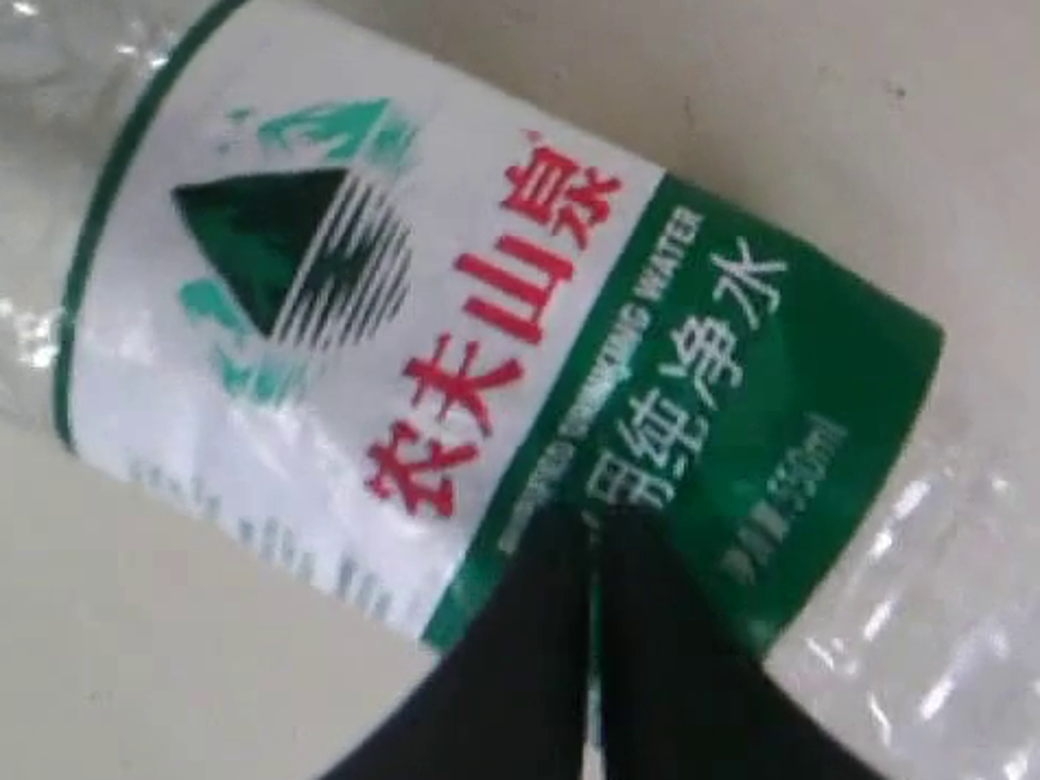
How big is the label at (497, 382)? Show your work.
Physical size ≈ 8.7 cm
Endpoints: (102, 179), (835, 555)
Size in pixels = √((835 - 102)² + (555 - 179)²) = 824 px
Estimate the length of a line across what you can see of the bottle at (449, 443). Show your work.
Physical size ≈ 5.9 cm
Endpoints: (368, 610), (596, 142)
Size in pixels = √((596 - 368)² + (610 - 142)²) = 521 px
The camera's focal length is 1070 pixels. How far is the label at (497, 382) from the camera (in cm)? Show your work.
Depth = focal length · physical size / size in pixels = 1070 · 8.7 / 824 = 11.3 cm
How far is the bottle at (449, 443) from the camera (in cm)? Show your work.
Depth = focal length · physical size / size in pixels = 1070 · 5.9 / 521 = 12.1 cm
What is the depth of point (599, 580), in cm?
10.0
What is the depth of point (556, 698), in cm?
8.0
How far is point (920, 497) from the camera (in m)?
0.155
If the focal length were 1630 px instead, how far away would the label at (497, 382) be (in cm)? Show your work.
Depth = focal length · physical size / size in pixels = 1630 · 8.7 / 824 = 17.2 cm
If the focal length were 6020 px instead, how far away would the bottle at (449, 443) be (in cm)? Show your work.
Depth = focal length · physical size / size in pixels = 6020 · 5.9 / 521 = 68.2 cm
